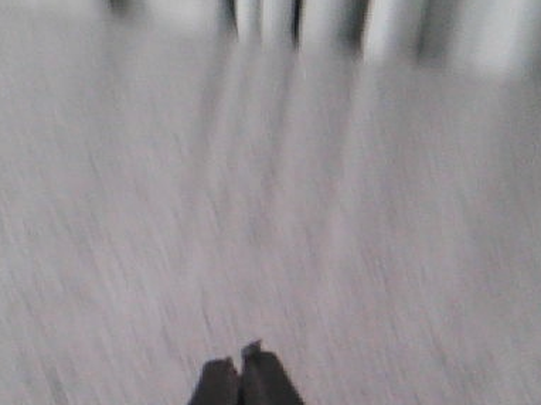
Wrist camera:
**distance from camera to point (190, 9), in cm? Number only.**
64.7

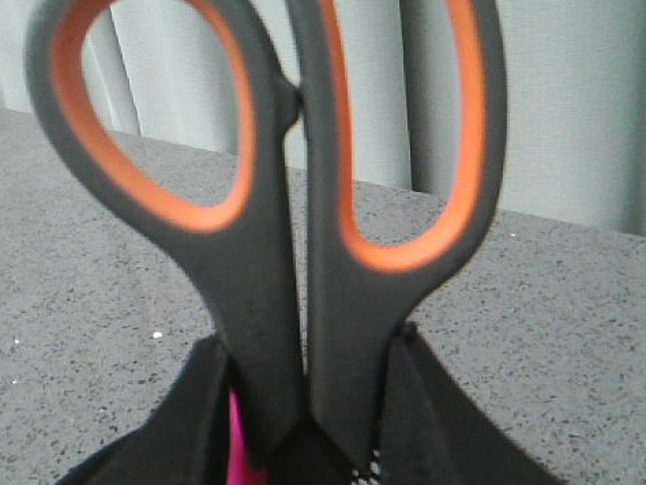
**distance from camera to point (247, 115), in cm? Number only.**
11.8

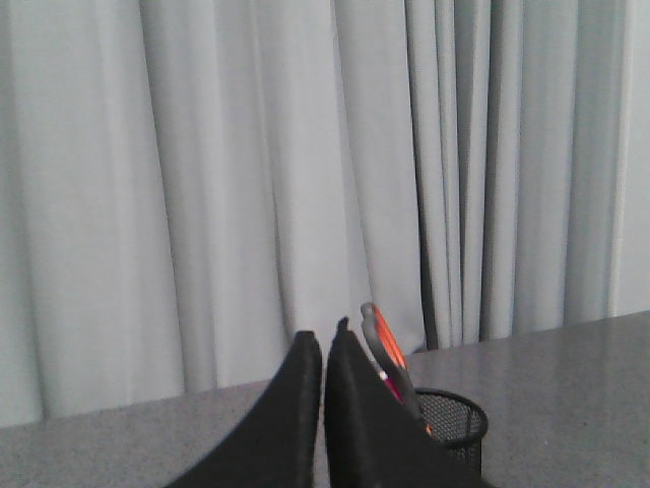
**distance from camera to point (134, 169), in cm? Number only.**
55.4

